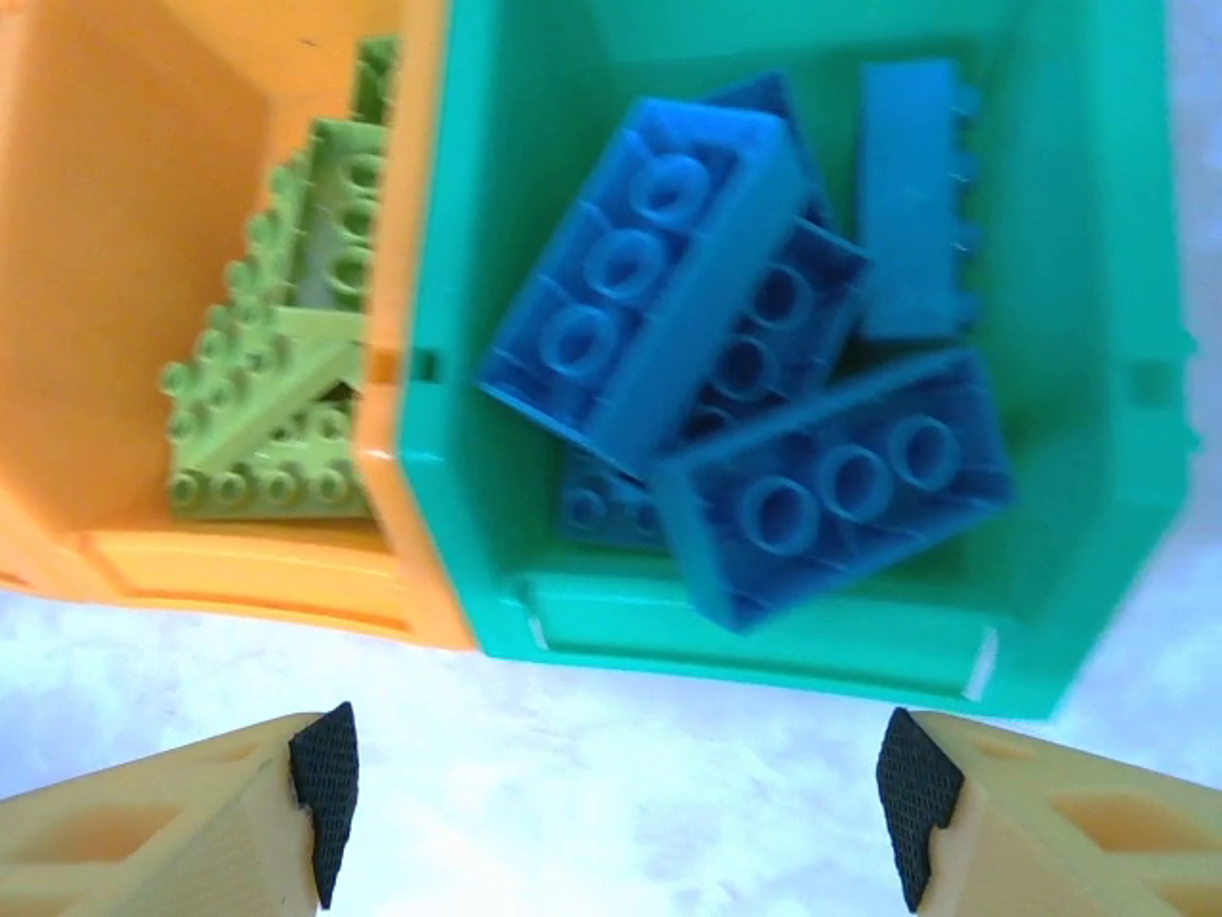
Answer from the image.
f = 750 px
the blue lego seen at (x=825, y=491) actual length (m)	0.066
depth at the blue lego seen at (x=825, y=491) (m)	0.133
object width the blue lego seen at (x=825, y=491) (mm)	33
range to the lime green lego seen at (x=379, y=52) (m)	0.210
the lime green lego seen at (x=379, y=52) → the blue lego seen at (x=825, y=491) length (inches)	7.0
